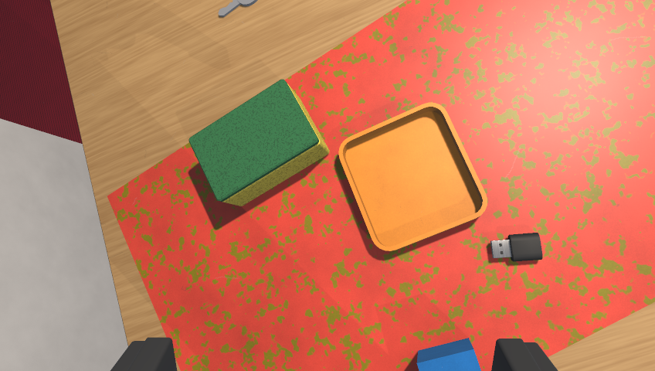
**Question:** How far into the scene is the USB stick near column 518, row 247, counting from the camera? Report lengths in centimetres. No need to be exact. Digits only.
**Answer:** 29

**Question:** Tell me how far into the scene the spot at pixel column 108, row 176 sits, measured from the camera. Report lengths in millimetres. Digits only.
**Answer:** 386

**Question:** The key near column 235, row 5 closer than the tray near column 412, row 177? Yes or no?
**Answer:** no

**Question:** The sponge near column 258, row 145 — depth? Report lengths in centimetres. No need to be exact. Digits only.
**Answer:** 31

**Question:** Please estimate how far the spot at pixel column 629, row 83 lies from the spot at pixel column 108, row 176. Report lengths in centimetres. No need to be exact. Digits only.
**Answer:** 42

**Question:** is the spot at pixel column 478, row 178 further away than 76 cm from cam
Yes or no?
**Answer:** no

